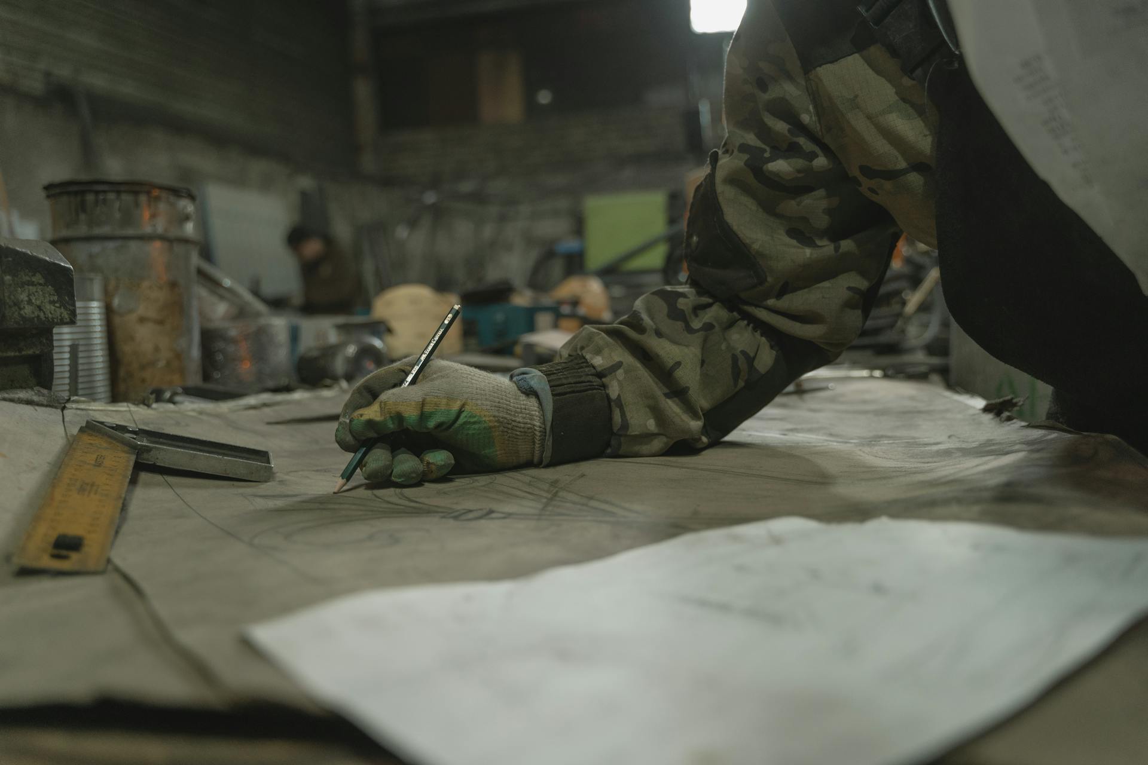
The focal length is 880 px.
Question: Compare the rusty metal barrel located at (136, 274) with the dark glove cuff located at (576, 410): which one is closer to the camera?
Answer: The dark glove cuff.

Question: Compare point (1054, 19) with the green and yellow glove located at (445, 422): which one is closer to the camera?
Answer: Point (1054, 19).

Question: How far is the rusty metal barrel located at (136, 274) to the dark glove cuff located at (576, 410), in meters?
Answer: 0.737 m.

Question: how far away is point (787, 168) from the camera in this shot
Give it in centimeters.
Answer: 62.1 cm.

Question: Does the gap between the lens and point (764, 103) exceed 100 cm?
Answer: No.

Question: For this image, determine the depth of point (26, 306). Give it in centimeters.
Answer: 67.4 cm.

